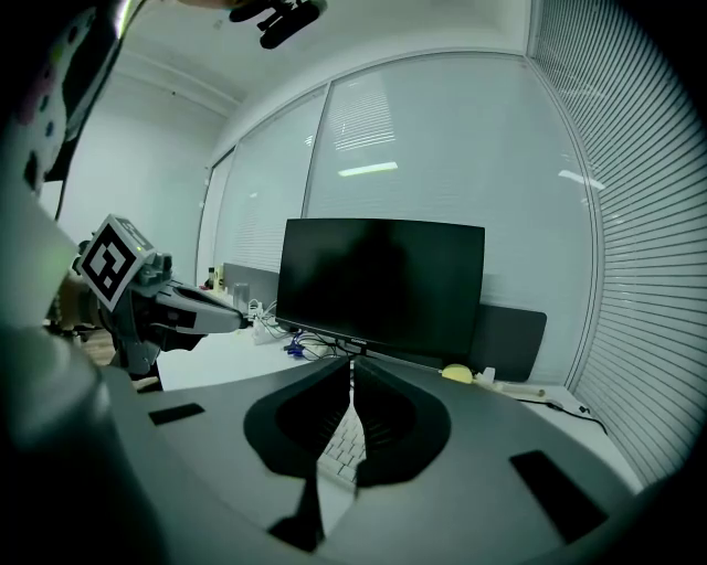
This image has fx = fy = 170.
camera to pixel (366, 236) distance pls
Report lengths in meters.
0.468
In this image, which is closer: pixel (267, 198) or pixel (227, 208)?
pixel (267, 198)
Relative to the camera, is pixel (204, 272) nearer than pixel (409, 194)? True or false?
false
